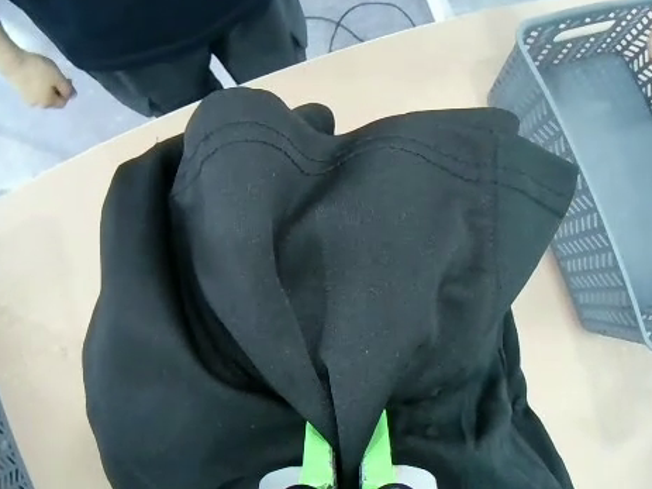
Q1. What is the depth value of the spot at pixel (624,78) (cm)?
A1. roughly 50.8 centimetres

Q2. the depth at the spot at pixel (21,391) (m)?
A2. roughly 0.463 metres

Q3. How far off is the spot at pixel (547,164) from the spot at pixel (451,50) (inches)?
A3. roughly 16.3 inches

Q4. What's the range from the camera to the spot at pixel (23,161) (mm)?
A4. roughly 1405 millimetres

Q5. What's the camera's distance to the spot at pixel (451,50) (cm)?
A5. roughly 51.1 centimetres

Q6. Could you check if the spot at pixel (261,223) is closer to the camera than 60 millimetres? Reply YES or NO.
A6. NO

